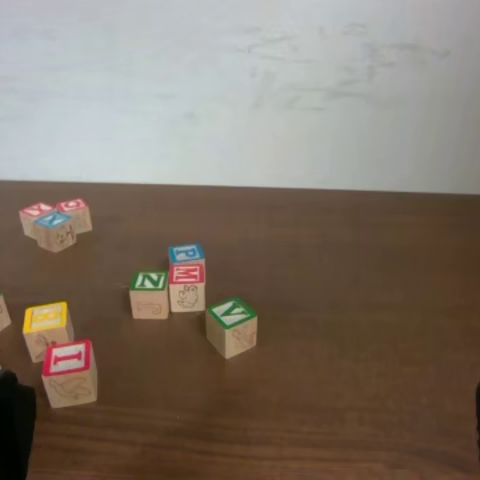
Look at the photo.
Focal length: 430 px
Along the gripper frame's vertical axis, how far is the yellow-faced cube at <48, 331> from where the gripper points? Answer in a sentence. The TCP, moving up or down in the gripper's own frame to center on the yellow-faced cube at <48, 331>, needs to go 12.2 cm down.
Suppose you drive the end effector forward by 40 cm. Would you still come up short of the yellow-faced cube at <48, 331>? No
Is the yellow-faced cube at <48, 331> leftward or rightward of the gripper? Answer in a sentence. The lateral correction needed for the yellow-faced cube at <48, 331> is to the left.
